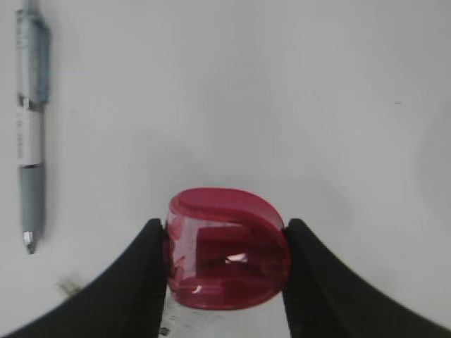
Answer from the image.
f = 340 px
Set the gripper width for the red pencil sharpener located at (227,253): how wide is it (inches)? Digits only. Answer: 1.4
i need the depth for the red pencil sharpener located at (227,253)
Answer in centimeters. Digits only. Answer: 10.4
